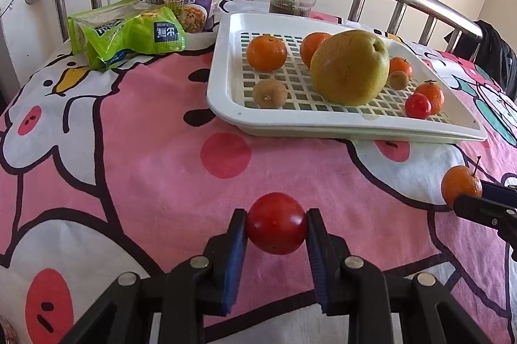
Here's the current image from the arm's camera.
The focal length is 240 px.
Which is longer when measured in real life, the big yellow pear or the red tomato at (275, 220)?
The big yellow pear
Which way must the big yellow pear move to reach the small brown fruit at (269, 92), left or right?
Left
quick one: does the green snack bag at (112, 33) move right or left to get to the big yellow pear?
Right
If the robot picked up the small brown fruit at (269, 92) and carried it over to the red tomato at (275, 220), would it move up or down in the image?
Down
